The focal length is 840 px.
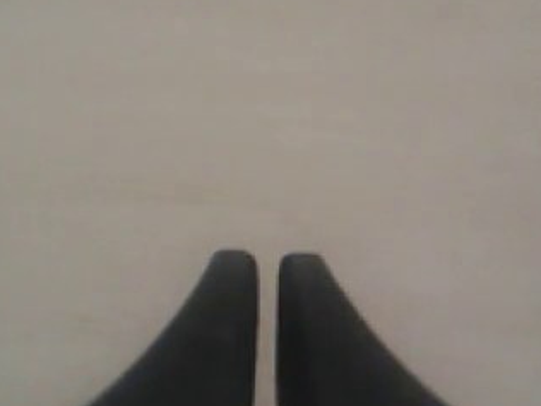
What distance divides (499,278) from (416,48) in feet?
0.70

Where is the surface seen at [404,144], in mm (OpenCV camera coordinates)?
(74, -32, 461)

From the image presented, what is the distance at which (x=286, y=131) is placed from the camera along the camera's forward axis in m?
0.47

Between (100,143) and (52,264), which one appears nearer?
(52,264)

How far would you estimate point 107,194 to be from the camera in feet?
1.40

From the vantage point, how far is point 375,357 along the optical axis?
0.09 meters

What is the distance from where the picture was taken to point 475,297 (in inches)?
14.68

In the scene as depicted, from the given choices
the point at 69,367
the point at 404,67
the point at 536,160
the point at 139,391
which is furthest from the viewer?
the point at 404,67

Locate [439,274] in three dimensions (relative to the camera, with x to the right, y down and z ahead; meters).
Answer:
(0.076, 0.032, 0.383)

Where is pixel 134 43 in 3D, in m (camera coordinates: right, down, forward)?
(-0.090, -0.105, 0.547)

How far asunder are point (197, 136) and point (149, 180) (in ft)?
0.15

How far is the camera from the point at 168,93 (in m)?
0.50

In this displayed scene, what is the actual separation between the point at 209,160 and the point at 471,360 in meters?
0.17

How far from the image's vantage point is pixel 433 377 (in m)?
0.34

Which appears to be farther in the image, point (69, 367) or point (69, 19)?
point (69, 19)

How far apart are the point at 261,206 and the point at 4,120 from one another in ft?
0.54

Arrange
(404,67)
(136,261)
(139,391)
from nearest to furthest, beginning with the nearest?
1. (139,391)
2. (136,261)
3. (404,67)

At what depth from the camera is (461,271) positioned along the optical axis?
0.39 m

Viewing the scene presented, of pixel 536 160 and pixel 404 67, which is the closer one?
pixel 536 160

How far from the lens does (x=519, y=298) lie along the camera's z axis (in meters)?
0.37

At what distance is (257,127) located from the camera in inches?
18.56

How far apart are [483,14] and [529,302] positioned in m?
0.28

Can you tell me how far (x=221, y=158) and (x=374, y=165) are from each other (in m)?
0.08
